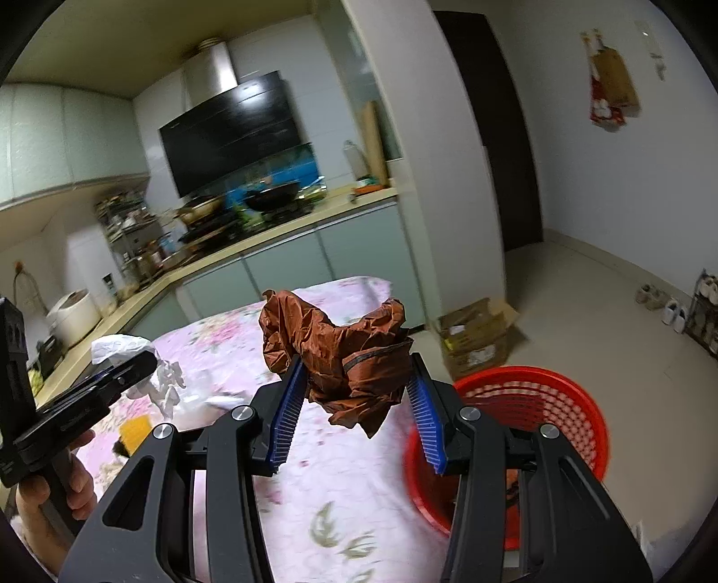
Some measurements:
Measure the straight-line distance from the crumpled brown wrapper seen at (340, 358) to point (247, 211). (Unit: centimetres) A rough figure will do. 175cm
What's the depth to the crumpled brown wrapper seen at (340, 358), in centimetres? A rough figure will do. 11cm
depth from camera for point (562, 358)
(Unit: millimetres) 946mm
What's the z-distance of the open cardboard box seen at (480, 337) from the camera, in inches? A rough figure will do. 39in
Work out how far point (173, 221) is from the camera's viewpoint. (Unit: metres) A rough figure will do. 1.52m
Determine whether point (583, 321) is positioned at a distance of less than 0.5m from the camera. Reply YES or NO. NO
